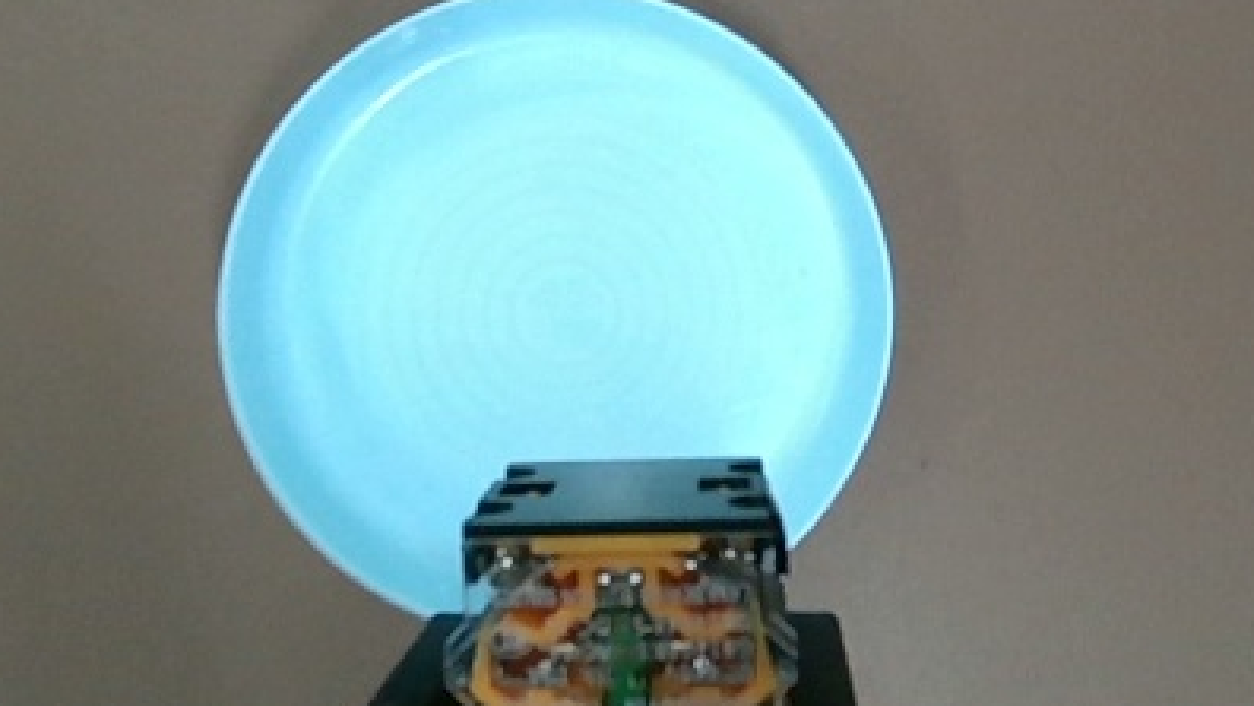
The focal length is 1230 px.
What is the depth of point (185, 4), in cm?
33.3
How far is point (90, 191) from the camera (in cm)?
33.8
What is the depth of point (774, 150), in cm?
35.0
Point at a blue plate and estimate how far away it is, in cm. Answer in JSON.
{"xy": [555, 223], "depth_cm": 34.9}
